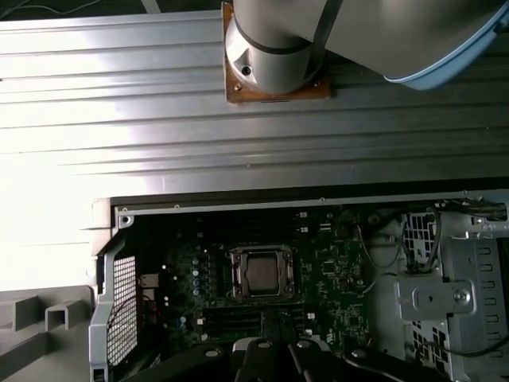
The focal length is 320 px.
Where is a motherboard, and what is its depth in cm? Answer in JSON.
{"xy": [237, 267], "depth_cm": 43.3}
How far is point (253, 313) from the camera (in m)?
0.430
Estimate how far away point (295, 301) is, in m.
0.433
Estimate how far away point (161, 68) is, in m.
0.493
